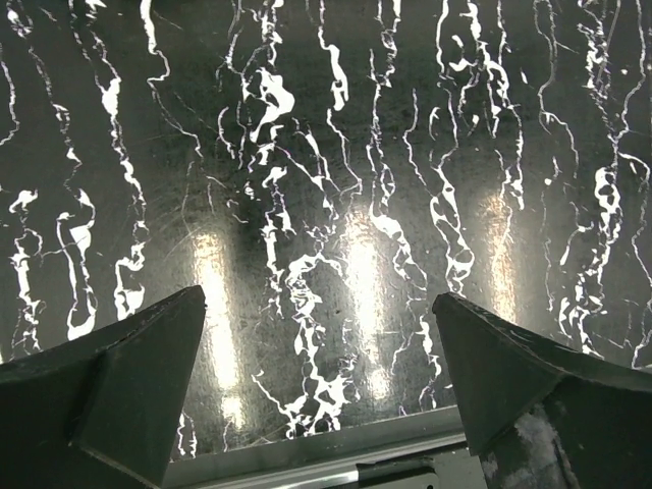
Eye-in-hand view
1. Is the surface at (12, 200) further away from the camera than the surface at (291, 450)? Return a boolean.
False
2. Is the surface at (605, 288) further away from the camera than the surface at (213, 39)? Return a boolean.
True
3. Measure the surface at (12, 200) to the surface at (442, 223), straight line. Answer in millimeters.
344 mm
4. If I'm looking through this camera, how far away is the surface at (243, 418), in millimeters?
337 mm
